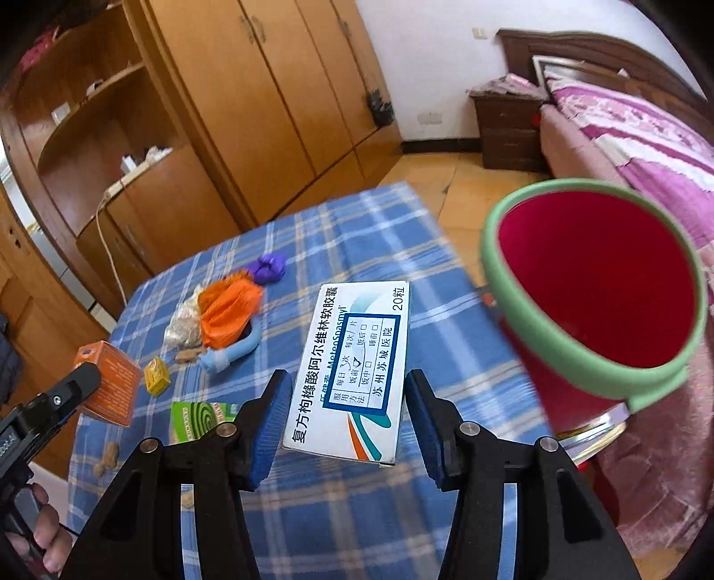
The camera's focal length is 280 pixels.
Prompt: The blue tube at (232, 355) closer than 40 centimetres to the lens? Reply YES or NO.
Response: YES

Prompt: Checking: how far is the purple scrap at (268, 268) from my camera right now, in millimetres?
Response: About 289 millimetres from the camera.

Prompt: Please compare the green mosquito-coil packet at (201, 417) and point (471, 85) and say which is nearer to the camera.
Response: The green mosquito-coil packet at (201, 417), it seems.

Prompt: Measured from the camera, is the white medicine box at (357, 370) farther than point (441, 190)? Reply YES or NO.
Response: NO

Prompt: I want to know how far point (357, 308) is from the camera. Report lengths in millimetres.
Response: Looks like 133 millimetres.

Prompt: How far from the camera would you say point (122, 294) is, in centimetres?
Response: Maybe 54.8 centimetres.

